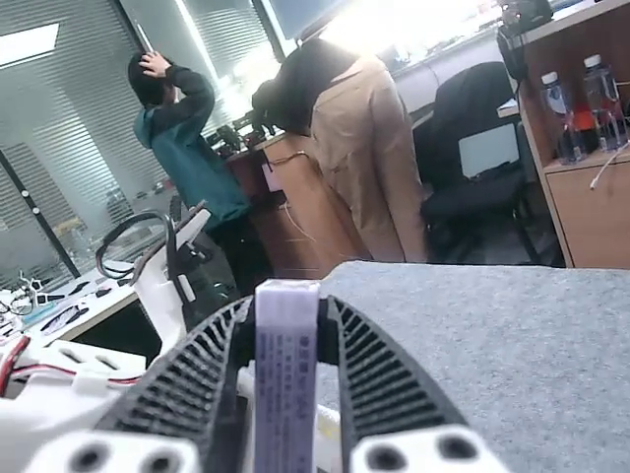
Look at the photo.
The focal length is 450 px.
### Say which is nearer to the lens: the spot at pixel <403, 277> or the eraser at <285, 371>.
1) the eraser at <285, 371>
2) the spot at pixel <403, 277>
1

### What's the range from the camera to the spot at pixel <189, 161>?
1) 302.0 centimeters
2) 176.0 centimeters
2

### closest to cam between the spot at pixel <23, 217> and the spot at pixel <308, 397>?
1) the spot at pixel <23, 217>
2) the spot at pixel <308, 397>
2

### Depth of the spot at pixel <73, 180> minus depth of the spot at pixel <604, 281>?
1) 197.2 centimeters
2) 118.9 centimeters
1

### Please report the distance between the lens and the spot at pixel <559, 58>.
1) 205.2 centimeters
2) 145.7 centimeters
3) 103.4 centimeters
3

